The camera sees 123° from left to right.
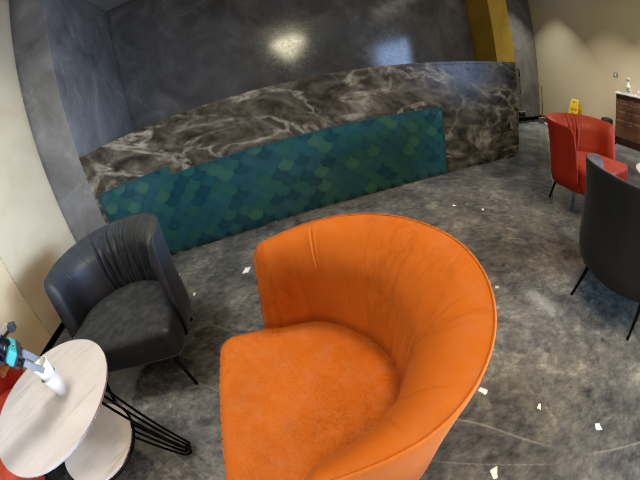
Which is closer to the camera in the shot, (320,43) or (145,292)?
(145,292)

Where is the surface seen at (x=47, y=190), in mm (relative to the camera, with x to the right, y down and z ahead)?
(-2521, -458, 1920)

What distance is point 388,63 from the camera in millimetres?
3910

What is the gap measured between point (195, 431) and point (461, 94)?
3.489 m

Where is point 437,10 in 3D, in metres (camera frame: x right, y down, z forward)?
(1.934, -3.778, 3.628)

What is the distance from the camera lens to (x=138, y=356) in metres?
1.096

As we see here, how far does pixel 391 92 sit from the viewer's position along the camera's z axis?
246.9cm

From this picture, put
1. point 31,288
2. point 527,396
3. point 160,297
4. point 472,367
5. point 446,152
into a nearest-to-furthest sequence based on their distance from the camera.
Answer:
point 472,367 → point 527,396 → point 160,297 → point 31,288 → point 446,152

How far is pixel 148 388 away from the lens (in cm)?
126.7

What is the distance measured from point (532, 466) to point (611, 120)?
5.785m

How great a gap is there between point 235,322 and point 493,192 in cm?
239.1

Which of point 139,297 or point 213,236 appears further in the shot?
point 213,236

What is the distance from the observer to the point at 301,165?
2.562m

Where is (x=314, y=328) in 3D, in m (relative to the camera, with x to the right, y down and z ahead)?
(-0.018, 0.287, 0.940)

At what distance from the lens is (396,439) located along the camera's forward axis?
31.7cm

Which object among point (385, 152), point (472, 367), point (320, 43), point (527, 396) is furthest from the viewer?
point (320, 43)

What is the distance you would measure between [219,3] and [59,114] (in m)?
2.587

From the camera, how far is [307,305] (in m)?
0.941

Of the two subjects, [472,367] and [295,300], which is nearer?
[472,367]

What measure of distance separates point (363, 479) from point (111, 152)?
276.3cm

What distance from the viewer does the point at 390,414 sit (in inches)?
15.35

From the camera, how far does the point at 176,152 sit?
7.334 feet

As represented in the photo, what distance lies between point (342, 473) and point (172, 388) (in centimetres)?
132.1
